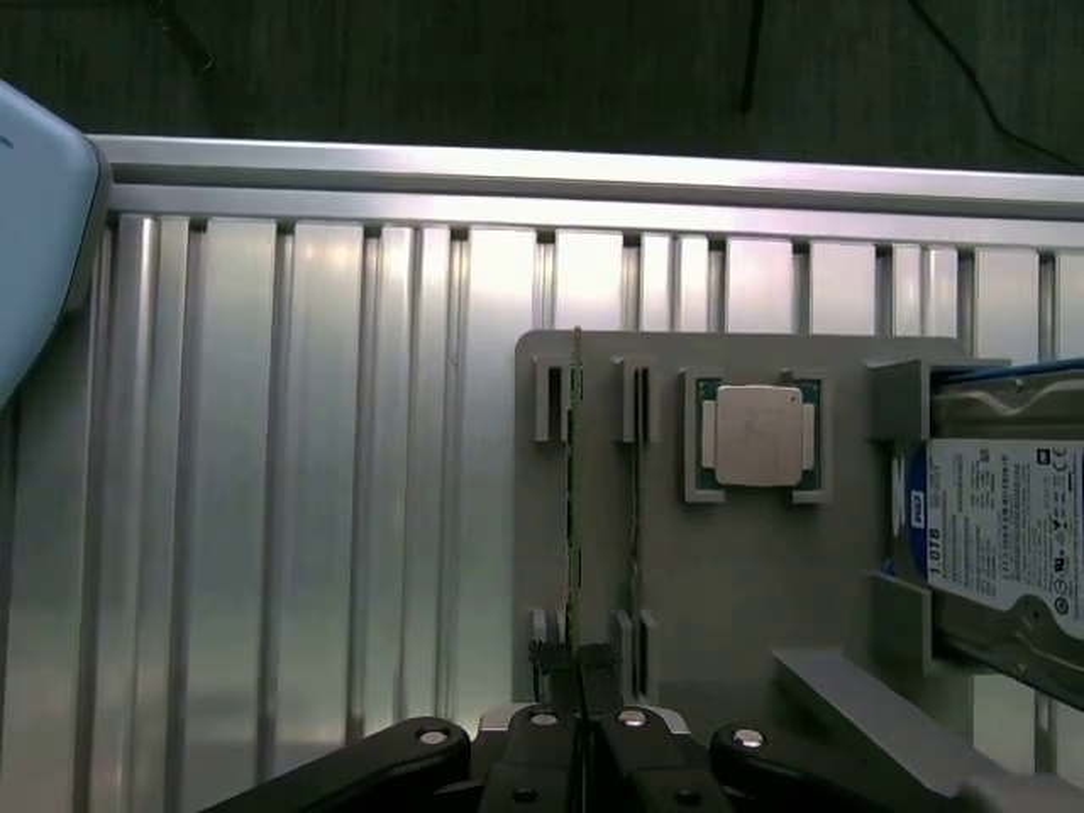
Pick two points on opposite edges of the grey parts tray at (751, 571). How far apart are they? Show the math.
True span ≈ 17.0 cm
Edges: (767, 713), (773, 335)
Span in pixels = √((773 - 767)² + (713 - 335)²) = 378 px
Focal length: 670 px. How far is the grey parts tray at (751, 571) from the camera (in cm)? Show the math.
Depth = focal length × true span / span in pixels = 670 × 17.0 / 378 = 30.1 cm
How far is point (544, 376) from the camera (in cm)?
27.9
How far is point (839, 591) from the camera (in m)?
0.30
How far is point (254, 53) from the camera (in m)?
1.16
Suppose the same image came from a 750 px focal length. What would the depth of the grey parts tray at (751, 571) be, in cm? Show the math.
Depth = focal length × true span / span in pixels = 750 × 17.0 / 378 = 33.7 cm
